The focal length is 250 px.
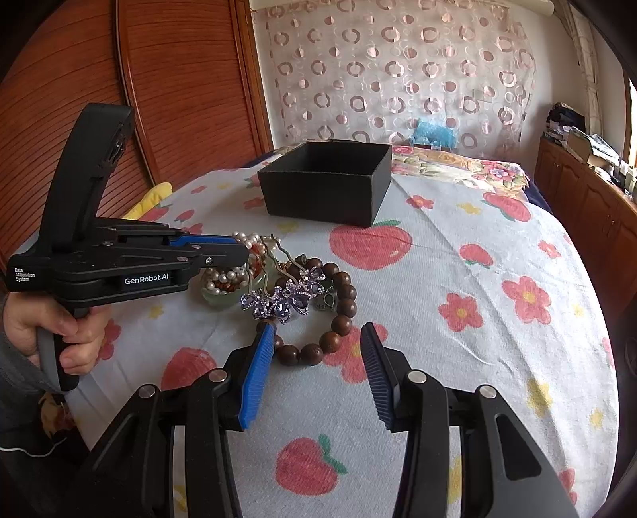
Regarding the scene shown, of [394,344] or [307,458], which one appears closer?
[307,458]

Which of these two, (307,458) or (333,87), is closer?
(307,458)

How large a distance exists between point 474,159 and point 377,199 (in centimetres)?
126.2

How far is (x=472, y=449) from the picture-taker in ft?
0.158

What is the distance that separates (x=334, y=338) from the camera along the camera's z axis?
0.479 feet

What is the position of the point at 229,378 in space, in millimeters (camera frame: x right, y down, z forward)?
(-30, 38, 75)

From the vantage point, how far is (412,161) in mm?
1115

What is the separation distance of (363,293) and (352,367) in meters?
0.061

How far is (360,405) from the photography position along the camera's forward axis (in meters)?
0.121

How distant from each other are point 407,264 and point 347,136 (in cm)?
212.2

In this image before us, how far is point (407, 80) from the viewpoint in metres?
1.416

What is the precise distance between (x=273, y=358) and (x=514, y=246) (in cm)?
25.7

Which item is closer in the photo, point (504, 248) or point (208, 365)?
point (208, 365)

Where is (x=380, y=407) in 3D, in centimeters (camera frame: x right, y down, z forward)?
(2.3, 5.0, 7.7)

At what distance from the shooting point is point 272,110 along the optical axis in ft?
6.552

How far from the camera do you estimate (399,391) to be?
7.2 centimetres

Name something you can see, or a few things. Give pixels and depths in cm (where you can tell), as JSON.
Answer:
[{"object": "patterned curtain", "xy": [398, 72], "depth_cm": 139.2}, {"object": "brown wooden bead bracelet", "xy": [342, 307]}, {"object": "pale green bangle", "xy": [217, 299]}, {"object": "purple crystal hairpin", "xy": [283, 301], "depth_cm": 16.6}]

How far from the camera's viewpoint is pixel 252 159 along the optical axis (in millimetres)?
1297
